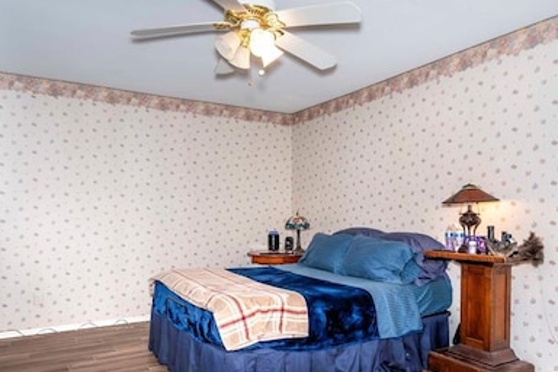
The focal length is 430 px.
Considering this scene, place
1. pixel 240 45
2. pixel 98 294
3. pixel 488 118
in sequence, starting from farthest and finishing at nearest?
pixel 98 294
pixel 488 118
pixel 240 45

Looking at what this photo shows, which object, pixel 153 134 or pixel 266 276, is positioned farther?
pixel 153 134

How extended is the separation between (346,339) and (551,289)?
1.49 metres

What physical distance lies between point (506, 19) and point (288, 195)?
3.43 metres

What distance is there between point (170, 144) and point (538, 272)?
394 centimetres

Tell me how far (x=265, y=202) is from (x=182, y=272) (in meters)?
2.20

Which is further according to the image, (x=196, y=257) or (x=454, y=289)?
(x=196, y=257)

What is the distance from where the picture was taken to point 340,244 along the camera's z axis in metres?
4.06

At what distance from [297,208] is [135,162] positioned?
2.13 metres

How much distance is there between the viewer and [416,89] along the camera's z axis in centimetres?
415

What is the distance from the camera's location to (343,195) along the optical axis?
16.5 ft

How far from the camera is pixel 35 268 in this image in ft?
14.5

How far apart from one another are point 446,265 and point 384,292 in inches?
34.2

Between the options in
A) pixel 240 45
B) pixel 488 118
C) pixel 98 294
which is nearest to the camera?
pixel 240 45

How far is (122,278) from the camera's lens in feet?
15.8

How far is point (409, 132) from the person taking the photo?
420cm

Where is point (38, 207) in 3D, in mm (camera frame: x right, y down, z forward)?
(-2432, 230, 4478)

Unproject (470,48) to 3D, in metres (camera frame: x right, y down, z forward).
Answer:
(1.58, -1.12, 3.65)

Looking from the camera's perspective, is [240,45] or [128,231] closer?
[240,45]

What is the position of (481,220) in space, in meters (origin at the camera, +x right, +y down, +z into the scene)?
(1.65, 0.28, 3.47)

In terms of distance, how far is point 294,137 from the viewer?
5956 millimetres

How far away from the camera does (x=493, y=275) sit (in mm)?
3001

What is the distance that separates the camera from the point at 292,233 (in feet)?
19.0
